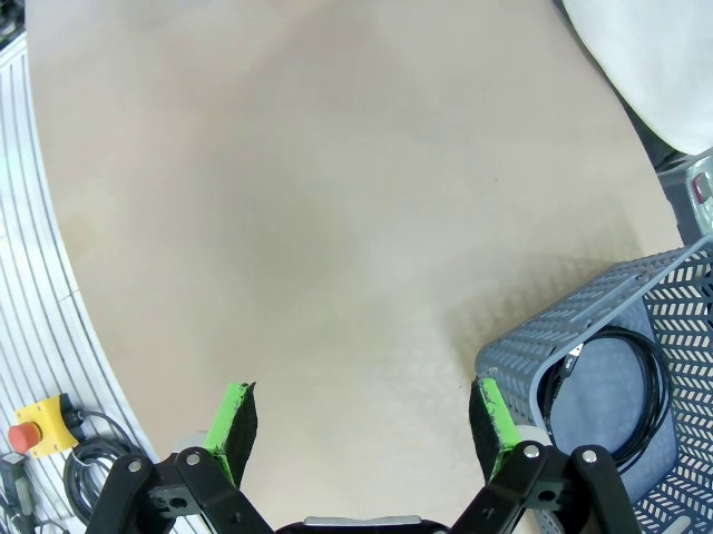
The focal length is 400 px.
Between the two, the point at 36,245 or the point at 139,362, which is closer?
the point at 139,362

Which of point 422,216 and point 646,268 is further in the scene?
point 422,216

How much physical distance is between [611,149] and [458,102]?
7.00 inches

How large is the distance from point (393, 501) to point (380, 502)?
0.01 meters

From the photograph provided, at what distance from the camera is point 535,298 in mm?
343

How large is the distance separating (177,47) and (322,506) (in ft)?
1.52

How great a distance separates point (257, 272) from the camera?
328 mm

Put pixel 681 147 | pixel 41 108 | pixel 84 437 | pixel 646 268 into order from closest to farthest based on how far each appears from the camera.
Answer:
1. pixel 646 268
2. pixel 41 108
3. pixel 681 147
4. pixel 84 437

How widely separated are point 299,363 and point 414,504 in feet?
0.56

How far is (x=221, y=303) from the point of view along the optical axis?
0.33m

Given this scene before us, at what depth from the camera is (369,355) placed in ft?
1.09

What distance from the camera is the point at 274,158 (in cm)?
33.2

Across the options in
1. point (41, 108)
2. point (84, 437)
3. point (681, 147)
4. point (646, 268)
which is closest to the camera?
point (646, 268)

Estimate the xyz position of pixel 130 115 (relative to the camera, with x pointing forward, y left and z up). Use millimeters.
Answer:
(325, 219, 156)

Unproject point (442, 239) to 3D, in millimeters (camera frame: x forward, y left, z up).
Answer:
(339, -73, 31)

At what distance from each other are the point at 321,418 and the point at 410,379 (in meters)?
0.08

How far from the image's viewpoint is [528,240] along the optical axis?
344mm

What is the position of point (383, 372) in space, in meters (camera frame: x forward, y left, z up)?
(0.332, -0.022, -0.081)

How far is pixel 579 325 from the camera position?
240mm

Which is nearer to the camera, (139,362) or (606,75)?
(139,362)

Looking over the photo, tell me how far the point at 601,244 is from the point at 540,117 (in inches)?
5.50

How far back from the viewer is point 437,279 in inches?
13.28

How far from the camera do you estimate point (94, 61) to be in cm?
32.3
